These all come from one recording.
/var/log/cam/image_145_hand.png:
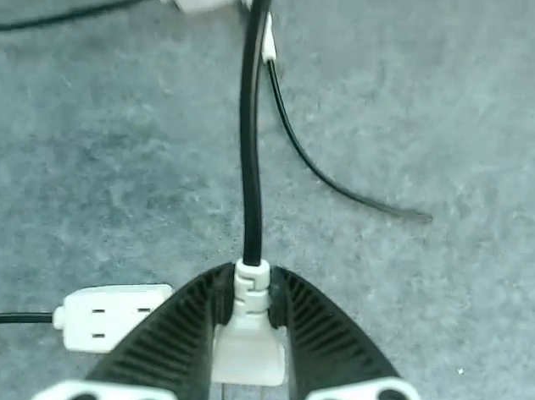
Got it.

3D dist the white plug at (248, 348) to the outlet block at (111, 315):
10.4cm
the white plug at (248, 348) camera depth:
11.0cm
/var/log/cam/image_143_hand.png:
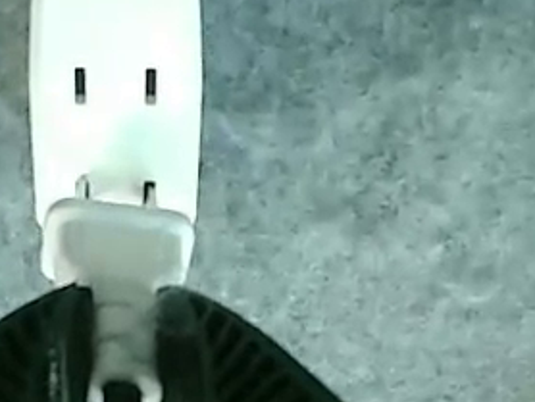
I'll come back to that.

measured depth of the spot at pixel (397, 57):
14.4cm
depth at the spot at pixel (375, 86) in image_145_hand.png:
19.9cm
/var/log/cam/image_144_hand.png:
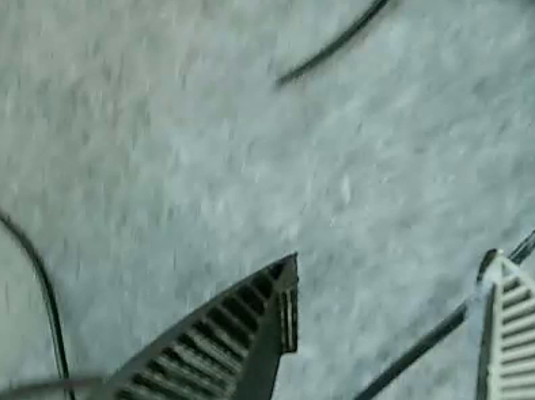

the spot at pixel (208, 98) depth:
22.6cm
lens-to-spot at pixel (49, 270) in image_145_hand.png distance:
20.9cm
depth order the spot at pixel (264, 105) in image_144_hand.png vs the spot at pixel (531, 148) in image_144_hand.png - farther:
the spot at pixel (264, 105) in image_144_hand.png
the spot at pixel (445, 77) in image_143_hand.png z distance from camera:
14.7cm
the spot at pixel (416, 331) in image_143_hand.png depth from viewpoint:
17.1cm
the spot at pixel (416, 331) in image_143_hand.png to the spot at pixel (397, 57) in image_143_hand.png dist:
5.6cm
